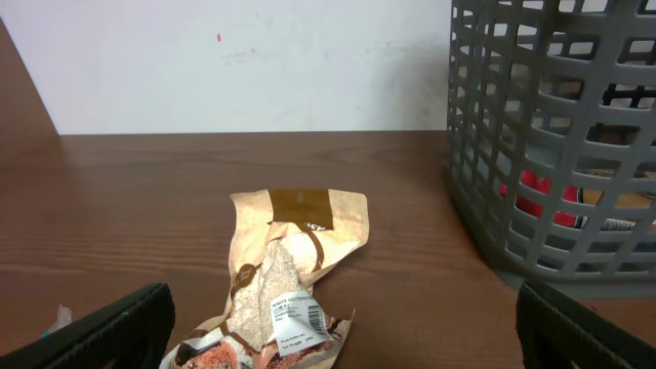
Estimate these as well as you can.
The axial distance from the jaws to the brown packet is 208 millimetres.
The brown packet lies to the gripper's left.
